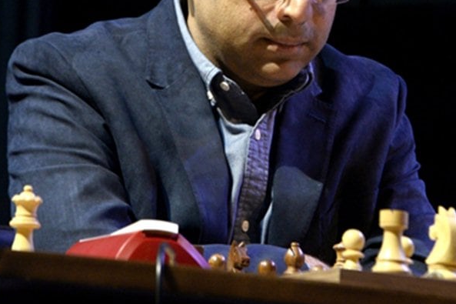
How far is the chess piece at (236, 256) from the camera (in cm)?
340.5
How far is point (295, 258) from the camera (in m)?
3.354
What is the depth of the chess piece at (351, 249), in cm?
329.4
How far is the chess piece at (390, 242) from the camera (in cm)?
326.6
